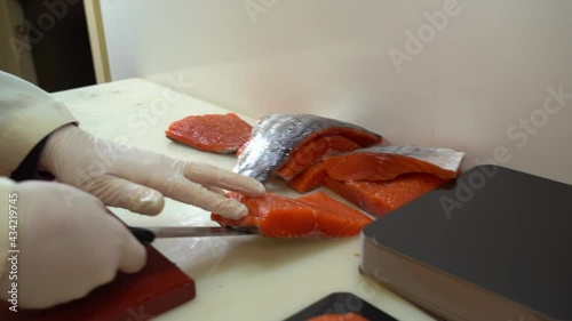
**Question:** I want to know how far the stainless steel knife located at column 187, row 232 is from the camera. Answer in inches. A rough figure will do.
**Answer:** 25 in

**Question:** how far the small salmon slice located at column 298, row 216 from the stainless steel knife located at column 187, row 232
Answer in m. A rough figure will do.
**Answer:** 0.09 m

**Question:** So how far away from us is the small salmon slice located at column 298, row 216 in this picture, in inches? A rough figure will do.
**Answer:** 26 in

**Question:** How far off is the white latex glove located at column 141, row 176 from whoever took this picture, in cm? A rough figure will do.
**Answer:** 66 cm

